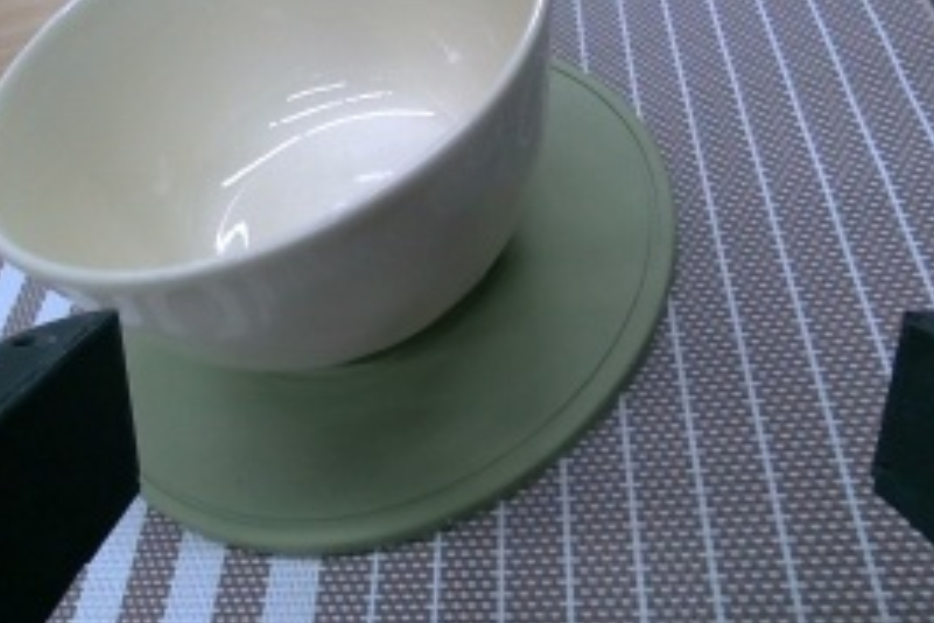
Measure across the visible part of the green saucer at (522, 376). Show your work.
True span ≈ 13.7 cm
Edges: (162, 507), (671, 192)
Span in pixels = √((671 - 162)² + (507 - 192)²) = 599 px
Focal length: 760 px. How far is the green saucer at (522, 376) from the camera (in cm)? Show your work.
Depth = focal length × true span / span in pixels = 760 × 13.7 / 599 = 17.4 cm
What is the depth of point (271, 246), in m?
0.111
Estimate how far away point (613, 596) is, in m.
0.137
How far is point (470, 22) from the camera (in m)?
0.182
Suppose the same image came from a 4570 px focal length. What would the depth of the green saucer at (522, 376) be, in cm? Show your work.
Depth = focal length × true span / span in pixels = 4570 × 13.7 / 599 = 104.5 cm
